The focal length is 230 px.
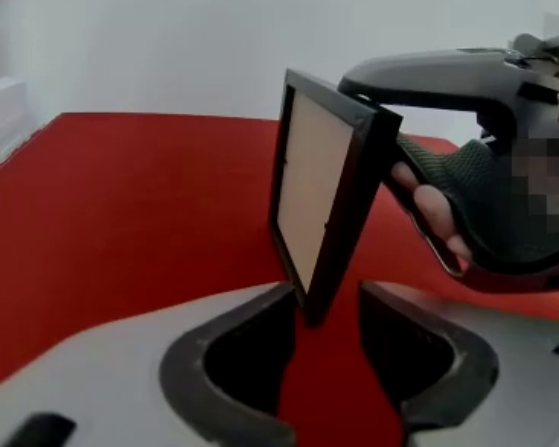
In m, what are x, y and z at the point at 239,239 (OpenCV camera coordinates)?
(-0.037, 0.015, 0.224)

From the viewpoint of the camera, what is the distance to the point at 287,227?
0.645ft

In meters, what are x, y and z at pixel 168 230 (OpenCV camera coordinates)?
(-0.105, 0.009, 0.218)

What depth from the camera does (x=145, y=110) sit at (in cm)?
41.7

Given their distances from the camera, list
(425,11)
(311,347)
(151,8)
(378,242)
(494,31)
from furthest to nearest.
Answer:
(494,31) → (425,11) → (151,8) → (378,242) → (311,347)

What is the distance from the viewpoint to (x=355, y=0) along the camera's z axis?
0.342 metres

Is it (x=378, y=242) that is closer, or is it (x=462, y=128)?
(x=378, y=242)

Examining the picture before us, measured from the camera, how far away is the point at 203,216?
0.785 ft

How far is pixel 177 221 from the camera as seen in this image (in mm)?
229

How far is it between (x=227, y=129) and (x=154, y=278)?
1.042ft

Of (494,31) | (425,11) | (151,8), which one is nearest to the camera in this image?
(151,8)

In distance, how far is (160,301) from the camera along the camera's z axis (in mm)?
167

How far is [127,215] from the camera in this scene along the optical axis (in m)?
0.222

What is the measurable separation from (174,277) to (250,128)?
34.2 cm

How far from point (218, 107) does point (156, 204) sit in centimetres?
31.0

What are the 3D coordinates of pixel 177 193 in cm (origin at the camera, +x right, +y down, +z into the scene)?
(-11.6, -3.0, 25.9)

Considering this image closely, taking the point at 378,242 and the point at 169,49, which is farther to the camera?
the point at 169,49

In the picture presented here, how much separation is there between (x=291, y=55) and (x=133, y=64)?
0.326 meters

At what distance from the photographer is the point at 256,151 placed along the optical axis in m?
0.366

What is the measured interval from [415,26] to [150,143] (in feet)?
2.238

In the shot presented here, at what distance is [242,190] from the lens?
0.282 metres

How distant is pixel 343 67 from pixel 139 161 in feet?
1.553

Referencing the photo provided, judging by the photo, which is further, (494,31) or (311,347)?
(494,31)
